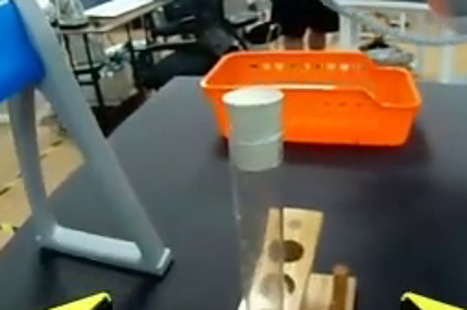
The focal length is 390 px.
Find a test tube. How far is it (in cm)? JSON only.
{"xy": [253, 109], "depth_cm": 13.0}
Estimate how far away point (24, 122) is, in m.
0.305
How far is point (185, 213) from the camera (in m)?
0.432
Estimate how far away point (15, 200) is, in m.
1.830
